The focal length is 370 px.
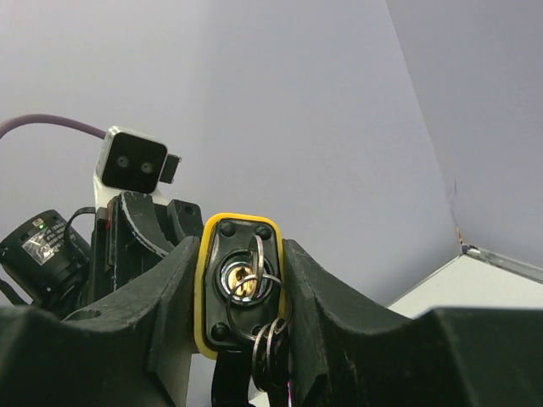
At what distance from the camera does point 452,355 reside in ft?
0.112

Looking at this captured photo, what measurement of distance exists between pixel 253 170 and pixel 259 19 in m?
0.280

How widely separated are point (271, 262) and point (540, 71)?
67.2cm

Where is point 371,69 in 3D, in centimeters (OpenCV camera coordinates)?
(20.9, -28.4, 79.0)

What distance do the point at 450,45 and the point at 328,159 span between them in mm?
308

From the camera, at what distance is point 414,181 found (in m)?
0.886

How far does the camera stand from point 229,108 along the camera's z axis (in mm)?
688

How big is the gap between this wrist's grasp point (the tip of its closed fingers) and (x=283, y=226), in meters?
0.628

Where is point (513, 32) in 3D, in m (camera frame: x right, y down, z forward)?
(0.381, -0.270, 0.601)

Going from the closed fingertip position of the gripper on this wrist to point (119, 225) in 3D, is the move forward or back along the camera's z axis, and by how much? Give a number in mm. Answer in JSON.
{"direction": "forward", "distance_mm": 62}

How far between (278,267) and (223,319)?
2.5cm

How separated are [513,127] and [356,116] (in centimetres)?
28.1

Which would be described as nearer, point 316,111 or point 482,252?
point 316,111

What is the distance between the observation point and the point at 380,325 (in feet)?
0.231

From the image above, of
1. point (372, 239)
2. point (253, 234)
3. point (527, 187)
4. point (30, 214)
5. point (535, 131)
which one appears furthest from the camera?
point (372, 239)

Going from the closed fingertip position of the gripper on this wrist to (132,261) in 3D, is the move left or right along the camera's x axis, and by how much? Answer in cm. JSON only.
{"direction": "left", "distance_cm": 6.5}

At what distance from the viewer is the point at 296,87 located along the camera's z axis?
73.2 cm

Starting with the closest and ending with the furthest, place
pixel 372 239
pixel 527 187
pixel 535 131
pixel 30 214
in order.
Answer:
pixel 30 214 → pixel 535 131 → pixel 527 187 → pixel 372 239

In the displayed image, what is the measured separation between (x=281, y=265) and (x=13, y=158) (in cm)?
61.7

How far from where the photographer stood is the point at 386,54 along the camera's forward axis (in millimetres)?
798

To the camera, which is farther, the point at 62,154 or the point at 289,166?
the point at 289,166

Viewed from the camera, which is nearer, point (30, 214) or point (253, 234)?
point (253, 234)

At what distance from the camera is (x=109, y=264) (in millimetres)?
203

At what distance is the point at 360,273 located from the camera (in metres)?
0.872

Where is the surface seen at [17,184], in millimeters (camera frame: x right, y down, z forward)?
(-418, -31, 575)

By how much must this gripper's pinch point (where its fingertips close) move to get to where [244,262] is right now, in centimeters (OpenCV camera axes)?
(0.4, 0.1, -2.8)

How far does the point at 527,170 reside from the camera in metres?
0.706
